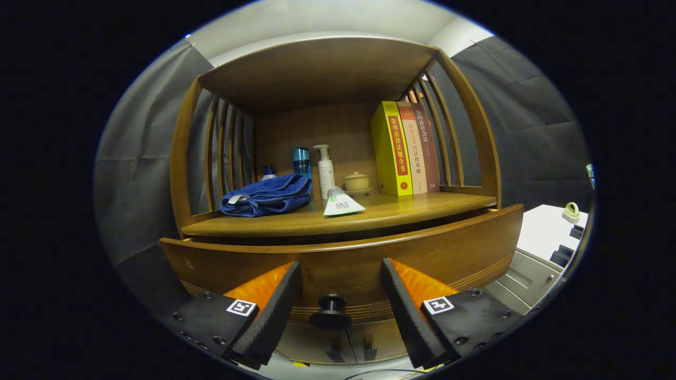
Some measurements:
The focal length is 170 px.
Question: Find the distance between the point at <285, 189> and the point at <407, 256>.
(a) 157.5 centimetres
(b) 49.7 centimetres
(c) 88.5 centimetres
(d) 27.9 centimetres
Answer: d

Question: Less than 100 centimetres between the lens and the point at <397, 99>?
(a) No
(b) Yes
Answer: b

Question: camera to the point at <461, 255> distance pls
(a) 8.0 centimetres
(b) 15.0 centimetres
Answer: b

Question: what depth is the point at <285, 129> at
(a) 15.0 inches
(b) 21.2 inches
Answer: b

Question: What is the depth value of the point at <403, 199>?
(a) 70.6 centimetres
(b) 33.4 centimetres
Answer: b

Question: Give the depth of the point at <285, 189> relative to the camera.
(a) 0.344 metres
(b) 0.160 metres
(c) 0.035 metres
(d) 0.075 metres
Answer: a

